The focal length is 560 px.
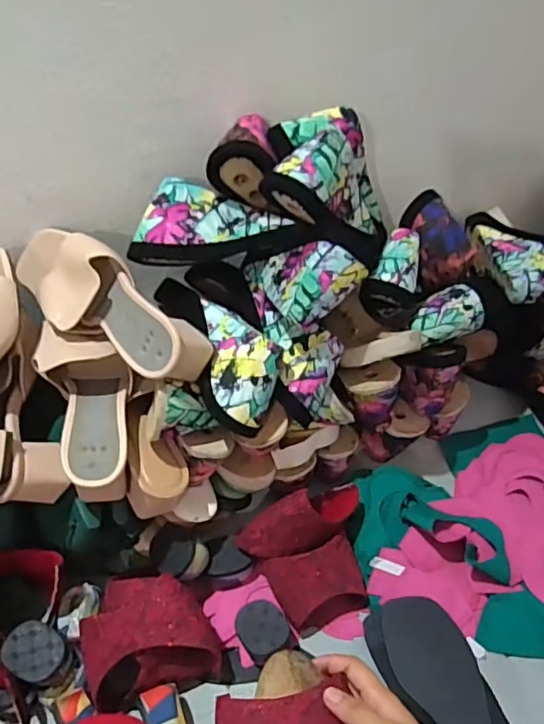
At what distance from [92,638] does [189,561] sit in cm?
11.8

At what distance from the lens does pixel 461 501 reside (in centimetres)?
68.4

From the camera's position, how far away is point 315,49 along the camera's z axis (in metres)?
0.786

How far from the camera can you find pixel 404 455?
0.753m

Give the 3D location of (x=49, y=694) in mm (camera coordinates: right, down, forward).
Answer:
(-221, 331, 525)

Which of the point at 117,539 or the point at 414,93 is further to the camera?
the point at 414,93

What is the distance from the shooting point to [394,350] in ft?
1.880

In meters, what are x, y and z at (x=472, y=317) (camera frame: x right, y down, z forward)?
(0.225, -0.045, 0.638)

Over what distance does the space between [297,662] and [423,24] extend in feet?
2.384

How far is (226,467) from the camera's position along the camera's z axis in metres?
0.614

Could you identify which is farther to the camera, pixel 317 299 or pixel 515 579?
pixel 515 579

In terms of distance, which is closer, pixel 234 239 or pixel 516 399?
pixel 234 239

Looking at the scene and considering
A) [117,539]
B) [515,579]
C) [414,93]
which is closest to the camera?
[515,579]

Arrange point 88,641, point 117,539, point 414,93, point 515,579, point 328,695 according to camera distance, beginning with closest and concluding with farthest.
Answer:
point 328,695 → point 88,641 → point 515,579 → point 117,539 → point 414,93

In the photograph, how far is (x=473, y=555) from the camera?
1.987 feet

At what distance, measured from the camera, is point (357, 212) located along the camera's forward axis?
1.954ft

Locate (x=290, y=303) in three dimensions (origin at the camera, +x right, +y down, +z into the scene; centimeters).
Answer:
(1.9, -5.0, 54.8)

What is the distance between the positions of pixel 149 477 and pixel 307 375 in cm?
18.6

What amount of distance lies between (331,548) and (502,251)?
0.408 m

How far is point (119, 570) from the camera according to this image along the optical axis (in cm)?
65.0

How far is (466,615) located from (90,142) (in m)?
0.625

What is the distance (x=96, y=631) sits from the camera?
0.531 metres

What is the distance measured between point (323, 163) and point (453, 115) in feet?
1.112
